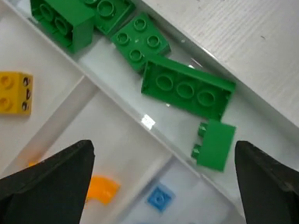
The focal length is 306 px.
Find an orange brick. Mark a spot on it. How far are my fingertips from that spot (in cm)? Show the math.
Where the fingertips would meet: at (167, 147), depth ≈ 14.9 cm
Orange brick: at (102, 190), depth ≈ 22.5 cm
Ahead = object depth − fingertip depth = 22.5 − 14.9 = 7.6 cm
Right of the fingertips ≈ -5.2 cm
Down from the fingertips ≈ 4.0 cm
Distance = √(ahead² + right² + down²) = √(7.6² + (-5.2)² + 4.0²) = 10.0 cm
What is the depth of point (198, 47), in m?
0.204
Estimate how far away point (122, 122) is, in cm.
23.5
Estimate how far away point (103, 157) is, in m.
0.235
